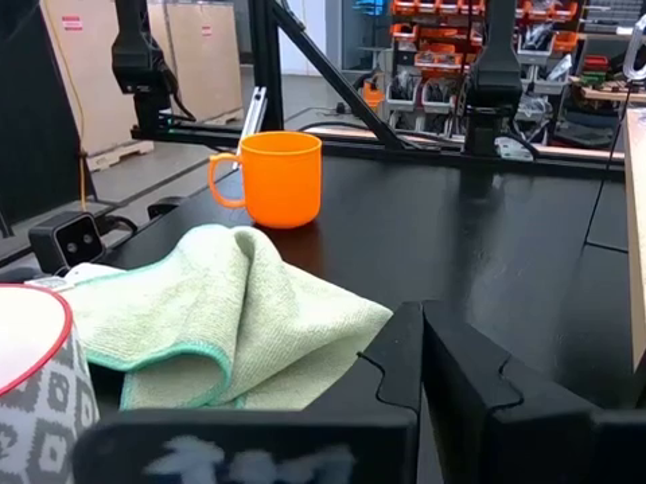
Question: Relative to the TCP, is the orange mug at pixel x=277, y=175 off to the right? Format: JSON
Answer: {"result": false}

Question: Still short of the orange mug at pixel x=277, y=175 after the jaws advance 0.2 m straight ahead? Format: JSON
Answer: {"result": true}

